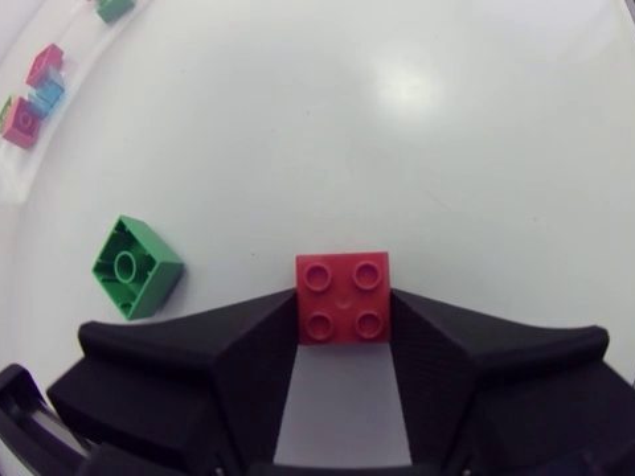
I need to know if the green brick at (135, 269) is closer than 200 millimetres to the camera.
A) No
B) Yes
B)
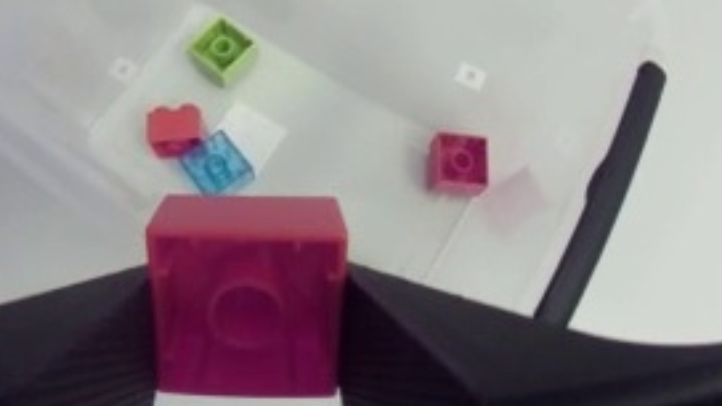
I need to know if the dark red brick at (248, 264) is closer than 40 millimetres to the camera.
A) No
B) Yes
A)
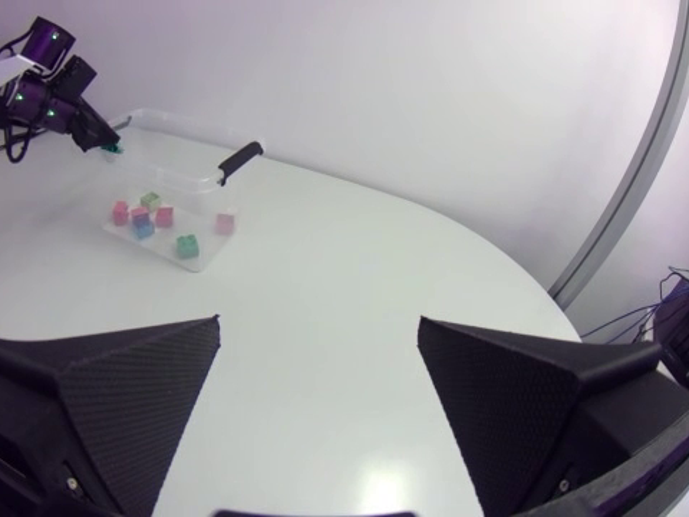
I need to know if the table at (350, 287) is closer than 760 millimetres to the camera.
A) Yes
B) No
A)
